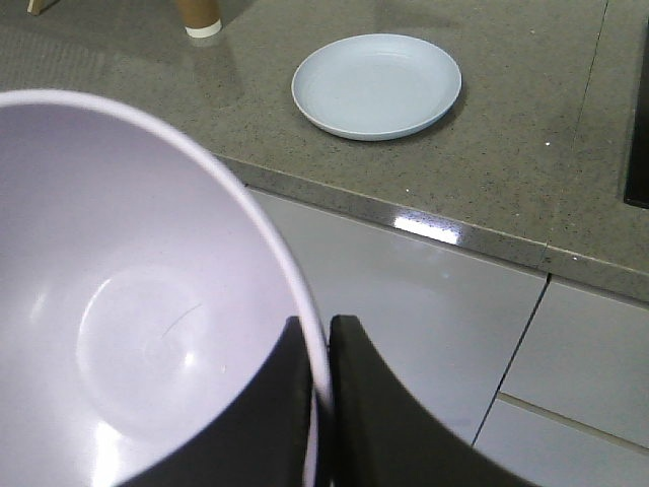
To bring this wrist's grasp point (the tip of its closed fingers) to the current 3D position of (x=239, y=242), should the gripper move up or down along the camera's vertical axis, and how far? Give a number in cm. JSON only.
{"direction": "up", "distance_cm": 2.5}

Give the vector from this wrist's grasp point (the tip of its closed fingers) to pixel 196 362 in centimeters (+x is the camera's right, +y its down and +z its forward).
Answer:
(-4.0, 1.3, 3.7)

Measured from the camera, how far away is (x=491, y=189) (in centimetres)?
55.8

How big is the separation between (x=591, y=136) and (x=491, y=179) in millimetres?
142

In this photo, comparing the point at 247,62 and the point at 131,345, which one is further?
the point at 247,62

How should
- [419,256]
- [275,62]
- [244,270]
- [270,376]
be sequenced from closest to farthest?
1. [270,376]
2. [244,270]
3. [419,256]
4. [275,62]

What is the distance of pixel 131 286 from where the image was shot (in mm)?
162

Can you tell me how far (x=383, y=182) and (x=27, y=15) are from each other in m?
0.794

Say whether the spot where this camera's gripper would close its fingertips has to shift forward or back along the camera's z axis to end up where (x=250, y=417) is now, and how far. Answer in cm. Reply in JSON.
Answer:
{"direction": "back", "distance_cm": 4.6}

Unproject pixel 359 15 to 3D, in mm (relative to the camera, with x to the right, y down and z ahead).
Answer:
(62, -349, 828)

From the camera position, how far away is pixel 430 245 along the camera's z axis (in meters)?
0.590

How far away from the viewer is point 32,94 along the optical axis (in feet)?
0.370

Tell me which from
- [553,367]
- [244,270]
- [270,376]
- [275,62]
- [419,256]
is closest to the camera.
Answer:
[270,376]

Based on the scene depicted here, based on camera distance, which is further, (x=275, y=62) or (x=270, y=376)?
(x=275, y=62)

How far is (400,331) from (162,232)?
66.8 cm

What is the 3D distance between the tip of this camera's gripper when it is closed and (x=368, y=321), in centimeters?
69.5

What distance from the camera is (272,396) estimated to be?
8.1 cm

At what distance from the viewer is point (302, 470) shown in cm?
6.2

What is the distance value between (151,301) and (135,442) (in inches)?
1.72

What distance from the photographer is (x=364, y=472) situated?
0.061 meters

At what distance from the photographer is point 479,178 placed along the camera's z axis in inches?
22.45

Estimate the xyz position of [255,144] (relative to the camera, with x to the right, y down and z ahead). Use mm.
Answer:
(-86, -106, 643)

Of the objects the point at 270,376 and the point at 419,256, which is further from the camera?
the point at 419,256

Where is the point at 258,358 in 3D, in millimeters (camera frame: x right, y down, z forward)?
(-19, 39, 148)

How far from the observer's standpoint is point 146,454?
0.155m

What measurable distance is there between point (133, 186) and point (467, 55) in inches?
26.95

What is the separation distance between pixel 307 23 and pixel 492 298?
527mm
